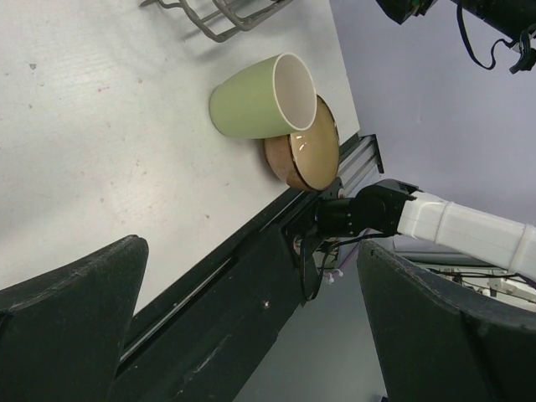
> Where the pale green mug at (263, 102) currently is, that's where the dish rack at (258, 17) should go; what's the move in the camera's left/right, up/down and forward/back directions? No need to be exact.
1 cm to the right, 9 cm down, 1 cm back
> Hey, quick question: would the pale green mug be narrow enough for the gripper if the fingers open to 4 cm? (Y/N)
N
